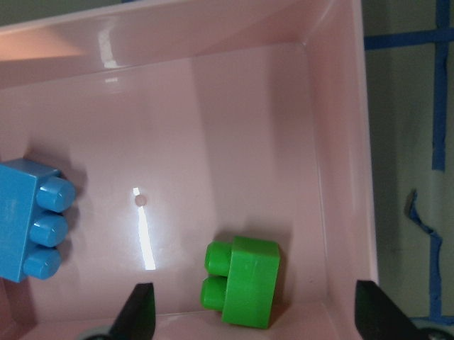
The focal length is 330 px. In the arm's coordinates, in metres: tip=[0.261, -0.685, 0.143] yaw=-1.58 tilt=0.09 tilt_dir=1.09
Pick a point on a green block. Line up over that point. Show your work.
Green block: at (245, 265)
Where the gripper would land: (253, 222)
Error right in the image ≈ -0.008 m
Error up in the image ≈ -0.030 m
Image right, in the arm's axes = (cos(yaw), sin(yaw)) = (cos(-1.58), sin(-1.58)) = (-0.009, -1.000)
Image up, in the arm's axes = (-sin(yaw), cos(yaw)) = (1.000, -0.009)
Move = error right * image right + error up * image up = -0.008 * (-0.009, -1.000) + (-0.030) * (1.000, -0.009) = (-0.030, 0.008) m
Target = tip + move = (0.261, -0.685) + (-0.030, 0.008) = (0.231, -0.677) m
Length of the move = sqrt((-0.030)^2 + 0.008^2) = 0.031 m
Lined up to begin with (within 0.02 m)? 0.031 >= 0.02, so no
